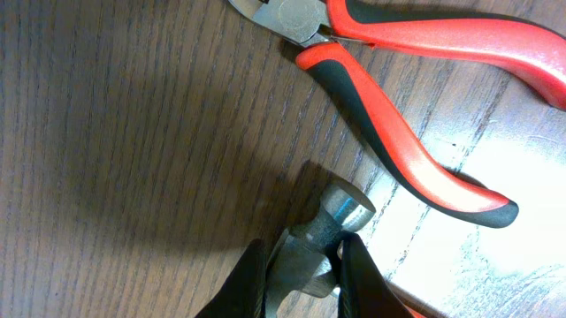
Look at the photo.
**Left or right of the claw is the red-handled pliers?**
right

**To aim at the red-handled pliers, must I shift up or down in what my camera sees?**
up

